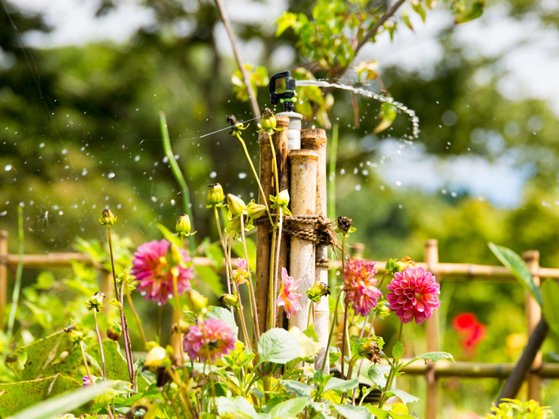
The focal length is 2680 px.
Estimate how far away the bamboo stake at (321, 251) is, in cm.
398.5
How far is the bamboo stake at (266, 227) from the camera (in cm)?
394.1
